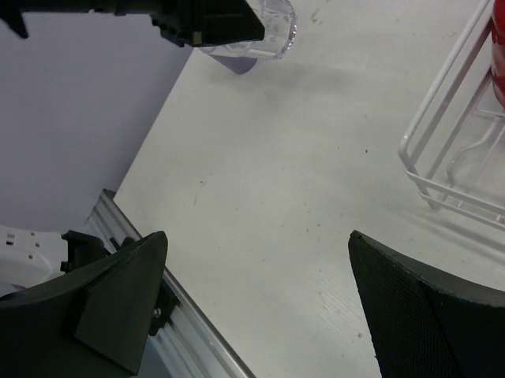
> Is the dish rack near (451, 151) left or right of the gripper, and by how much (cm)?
right: 18.9
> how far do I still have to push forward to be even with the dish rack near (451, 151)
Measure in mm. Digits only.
142
